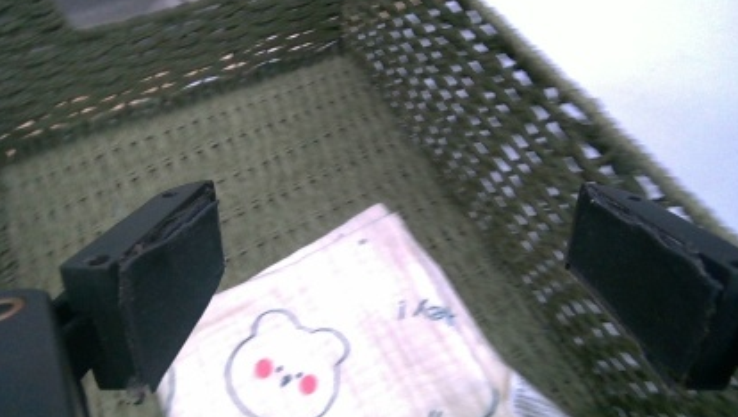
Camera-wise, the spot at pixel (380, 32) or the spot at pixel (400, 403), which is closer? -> spot at pixel (400, 403)
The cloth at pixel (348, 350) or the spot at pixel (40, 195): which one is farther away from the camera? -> spot at pixel (40, 195)
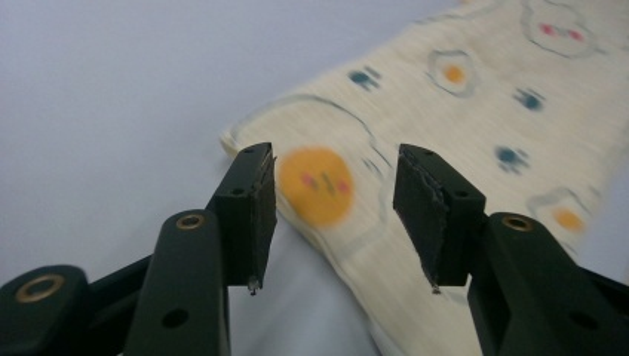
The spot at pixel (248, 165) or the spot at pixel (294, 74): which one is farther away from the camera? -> spot at pixel (294, 74)
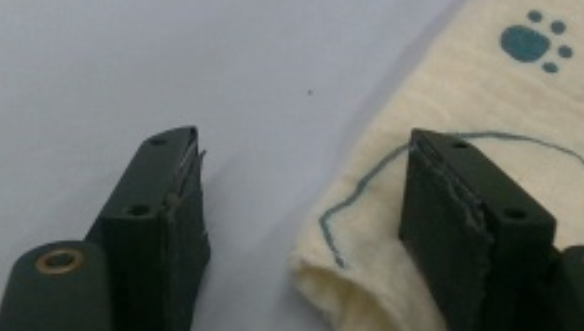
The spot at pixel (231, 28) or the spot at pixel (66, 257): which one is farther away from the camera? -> spot at pixel (231, 28)
